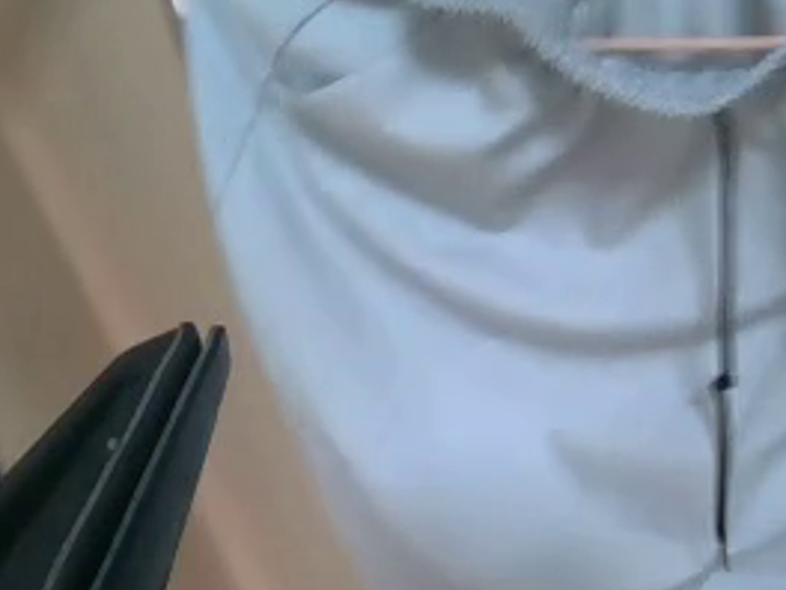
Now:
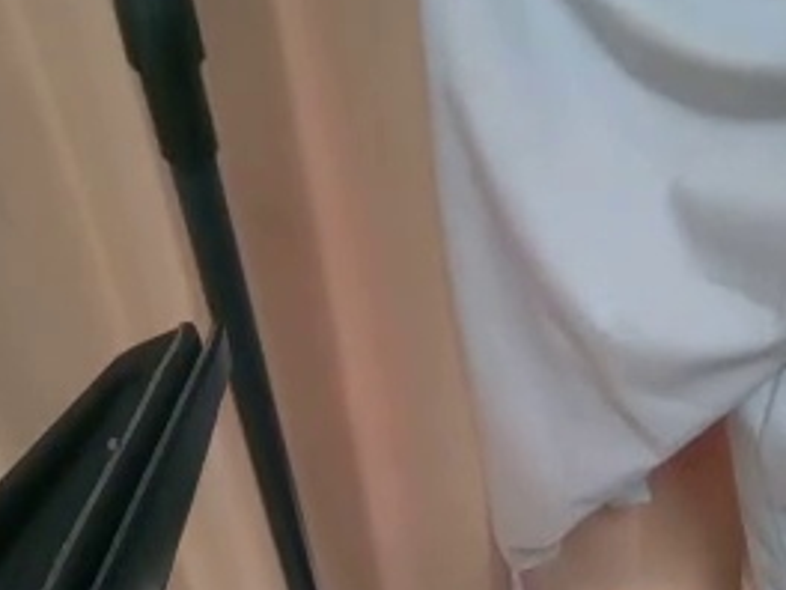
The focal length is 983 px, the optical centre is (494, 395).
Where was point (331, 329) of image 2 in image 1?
[220, 575]
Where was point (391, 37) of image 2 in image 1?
[214, 312]
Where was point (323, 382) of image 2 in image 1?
out of view
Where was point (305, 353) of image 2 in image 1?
out of view
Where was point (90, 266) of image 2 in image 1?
out of view
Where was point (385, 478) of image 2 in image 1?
out of view
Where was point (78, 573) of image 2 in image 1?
on the gripper
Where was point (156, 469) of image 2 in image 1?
on the gripper
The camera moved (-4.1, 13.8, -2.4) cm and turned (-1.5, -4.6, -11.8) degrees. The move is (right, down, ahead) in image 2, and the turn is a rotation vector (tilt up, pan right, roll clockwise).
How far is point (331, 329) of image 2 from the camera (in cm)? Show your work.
Same point in image 1: (220, 575)
Lens distortion: small
Without the rotation = (220, 575) rotated by (1.5, 4.6, 11.8) degrees = (276, 495)
Parallax in y = 495 - 329 = 166 px
Pixels from centre = 495 - 395 = 100 px
Depth = (focal length · move down - pixels from centre · move ahead) / parallax = (983 · 13.8 - 100 · (-2.4)) / 166 = (13565.4 - (-240)) / 166 = 13805.4 / 166 = 83.2 cm
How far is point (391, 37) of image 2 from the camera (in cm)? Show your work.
Same point in image 1: (214, 312)
Lens distortion: small
Without the rotation = (214, 312) rotated by (1.5, 4.6, 11.8) degrees = (321, 241)
Parallax in y = 241 - 37 = 204 px
Pixels from centre = 241 - 395 = -154 px
Depth = (focal length · move down - pixels from centre · move ahead) / parallax = (983 · 13.8 - (-154) · (-2.4)) / 204 = (13565.4 - 369.6) / 204 = 13195.8 / 204 = 64.7 cm
